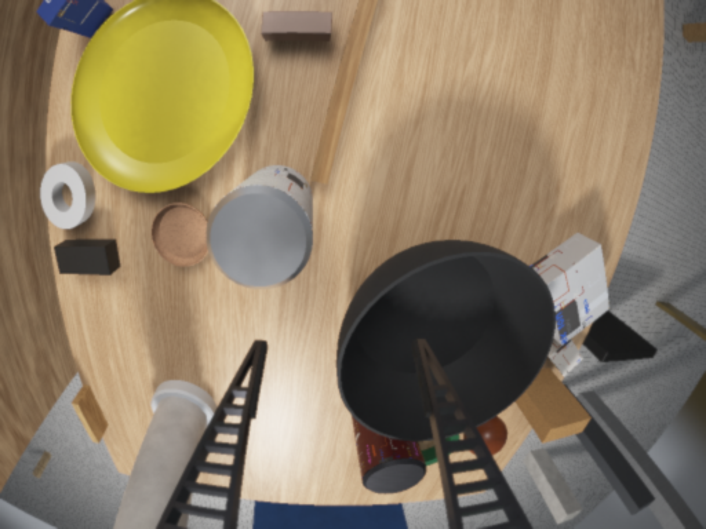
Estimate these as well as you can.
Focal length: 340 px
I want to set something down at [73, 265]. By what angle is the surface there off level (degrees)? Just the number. 0
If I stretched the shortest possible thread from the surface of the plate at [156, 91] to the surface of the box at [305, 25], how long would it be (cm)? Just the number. 1.2
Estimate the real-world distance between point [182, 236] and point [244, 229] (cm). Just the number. 15.5
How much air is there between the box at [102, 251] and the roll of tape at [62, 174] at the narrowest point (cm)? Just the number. 1.7
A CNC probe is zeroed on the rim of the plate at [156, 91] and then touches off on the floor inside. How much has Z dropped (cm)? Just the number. 1.8
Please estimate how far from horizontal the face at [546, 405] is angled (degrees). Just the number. 90
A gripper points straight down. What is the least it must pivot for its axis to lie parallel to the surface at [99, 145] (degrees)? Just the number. 63
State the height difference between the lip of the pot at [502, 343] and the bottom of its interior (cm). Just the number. 8.7
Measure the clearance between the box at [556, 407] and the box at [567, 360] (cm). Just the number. 0.8
